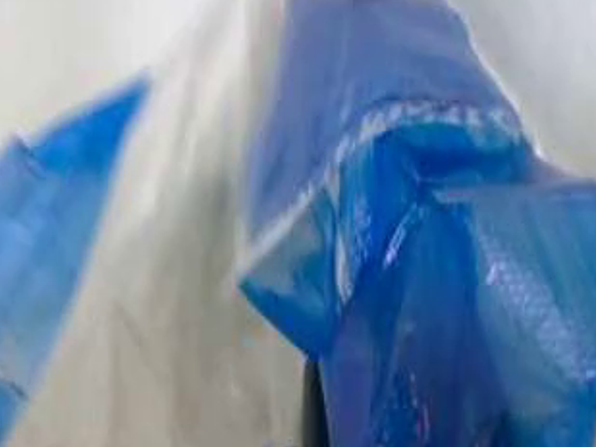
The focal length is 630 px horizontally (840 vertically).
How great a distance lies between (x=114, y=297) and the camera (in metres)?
0.63

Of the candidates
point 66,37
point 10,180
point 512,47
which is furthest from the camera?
point 66,37

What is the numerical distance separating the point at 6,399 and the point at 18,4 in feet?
1.41

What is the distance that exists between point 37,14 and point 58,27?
0.92 inches

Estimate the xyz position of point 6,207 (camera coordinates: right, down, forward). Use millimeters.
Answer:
(-109, -4, 240)

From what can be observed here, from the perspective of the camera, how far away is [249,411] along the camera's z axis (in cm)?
51.7

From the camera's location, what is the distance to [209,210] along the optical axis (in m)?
0.47

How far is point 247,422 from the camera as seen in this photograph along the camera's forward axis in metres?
0.52

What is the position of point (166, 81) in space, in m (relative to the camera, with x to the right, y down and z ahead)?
(-0.108, -0.087, 0.540)

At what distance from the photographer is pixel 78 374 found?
0.68 meters

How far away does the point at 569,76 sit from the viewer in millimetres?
411

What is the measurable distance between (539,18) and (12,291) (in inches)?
13.24

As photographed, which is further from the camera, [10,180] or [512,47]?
[512,47]

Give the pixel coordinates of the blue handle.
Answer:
[460, 334]

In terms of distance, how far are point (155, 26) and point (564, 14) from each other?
1.025 ft

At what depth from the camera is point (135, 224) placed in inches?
23.54

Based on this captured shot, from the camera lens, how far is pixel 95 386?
0.68 meters

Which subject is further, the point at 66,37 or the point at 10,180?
the point at 66,37
